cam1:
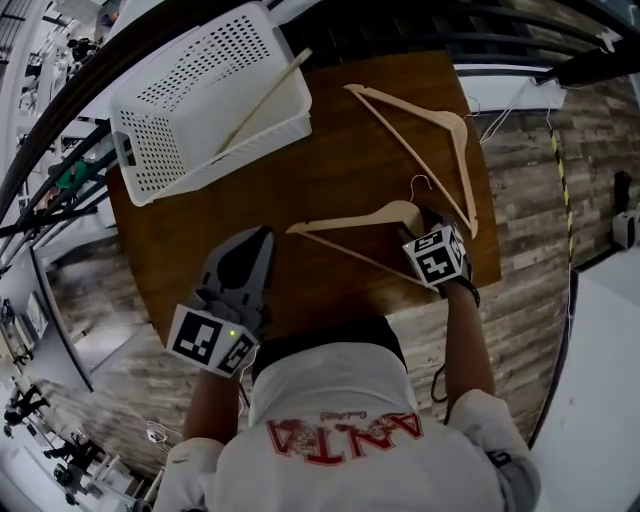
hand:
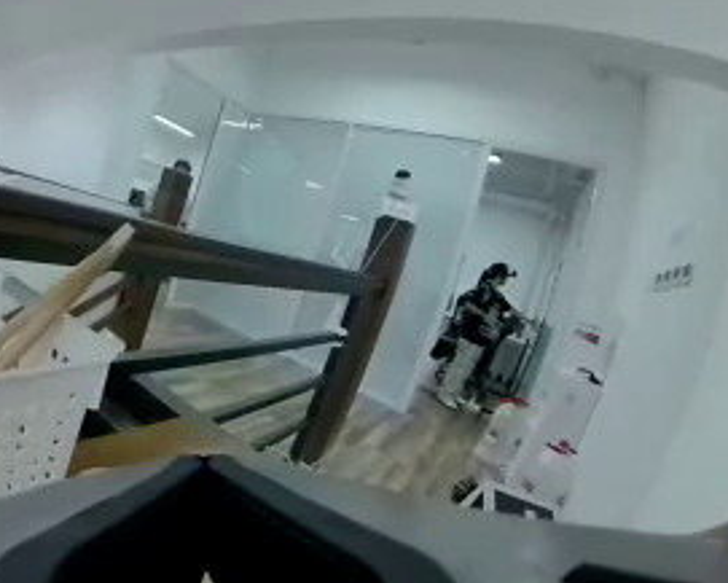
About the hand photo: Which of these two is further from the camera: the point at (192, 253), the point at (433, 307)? The point at (433, 307) is the more distant one.
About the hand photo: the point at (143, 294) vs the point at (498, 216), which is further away The point at (498, 216) lies farther out.
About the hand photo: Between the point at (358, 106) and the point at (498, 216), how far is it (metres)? Looks like 2.98 metres.
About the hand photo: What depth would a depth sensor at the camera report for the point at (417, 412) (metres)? Its depth is about 3.78 metres.
